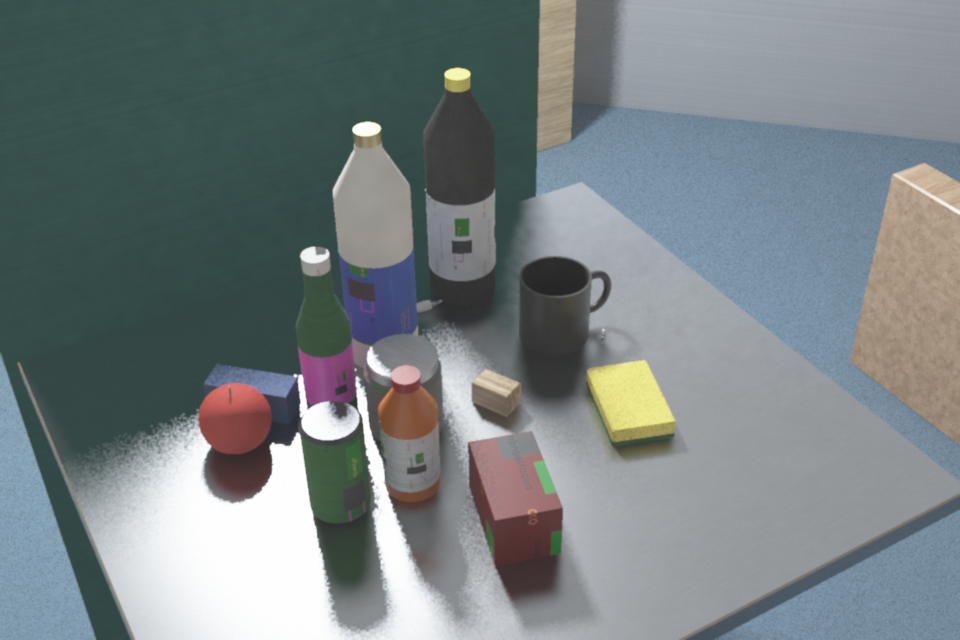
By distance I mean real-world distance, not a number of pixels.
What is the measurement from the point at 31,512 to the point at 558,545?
1.637 metres

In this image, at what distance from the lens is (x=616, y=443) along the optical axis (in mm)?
1340

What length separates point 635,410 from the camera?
135.5 cm

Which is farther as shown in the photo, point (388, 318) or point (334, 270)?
point (334, 270)

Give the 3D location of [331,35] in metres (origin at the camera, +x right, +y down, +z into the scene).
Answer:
(-0.204, -0.391, 1.623)

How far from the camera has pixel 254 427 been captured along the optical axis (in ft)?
4.281

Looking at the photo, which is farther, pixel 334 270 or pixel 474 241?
pixel 334 270

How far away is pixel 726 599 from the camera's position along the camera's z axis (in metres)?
1.170

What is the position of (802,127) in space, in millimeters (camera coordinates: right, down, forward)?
(1027, -613, 3763)

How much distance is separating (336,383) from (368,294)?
0.401ft

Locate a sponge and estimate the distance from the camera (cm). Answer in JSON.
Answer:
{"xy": [630, 403], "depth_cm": 136.5}

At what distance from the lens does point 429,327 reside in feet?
4.997

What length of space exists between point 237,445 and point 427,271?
42.6 cm

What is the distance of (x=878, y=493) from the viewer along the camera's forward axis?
1.281 meters

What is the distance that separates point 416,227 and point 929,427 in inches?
55.34

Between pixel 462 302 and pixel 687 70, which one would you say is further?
pixel 687 70

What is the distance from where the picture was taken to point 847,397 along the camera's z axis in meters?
1.406

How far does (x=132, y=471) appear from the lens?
4.335 ft
